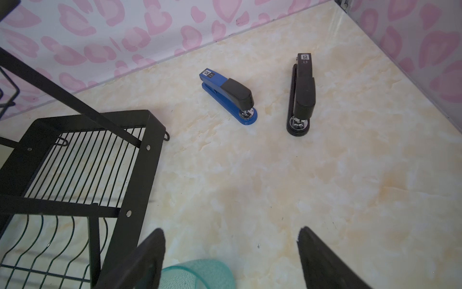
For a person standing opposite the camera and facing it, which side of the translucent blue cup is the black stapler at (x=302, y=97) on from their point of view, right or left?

left

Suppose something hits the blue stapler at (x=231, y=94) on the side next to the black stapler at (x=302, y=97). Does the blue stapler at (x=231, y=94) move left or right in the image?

left

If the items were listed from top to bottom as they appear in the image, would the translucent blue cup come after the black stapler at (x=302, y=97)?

yes

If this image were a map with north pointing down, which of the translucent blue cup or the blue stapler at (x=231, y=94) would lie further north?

the translucent blue cup

